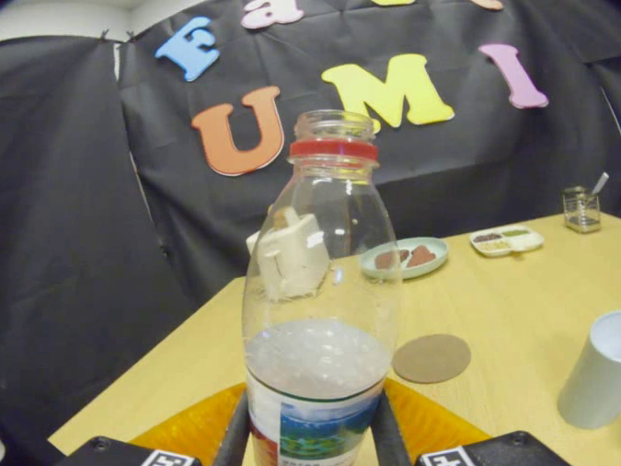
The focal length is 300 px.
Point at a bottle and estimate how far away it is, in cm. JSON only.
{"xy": [322, 294], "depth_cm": 9.1}
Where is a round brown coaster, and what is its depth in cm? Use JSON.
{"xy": [432, 358], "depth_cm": 29.1}
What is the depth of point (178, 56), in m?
0.74
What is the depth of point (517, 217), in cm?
70.9
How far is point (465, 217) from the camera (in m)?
0.74
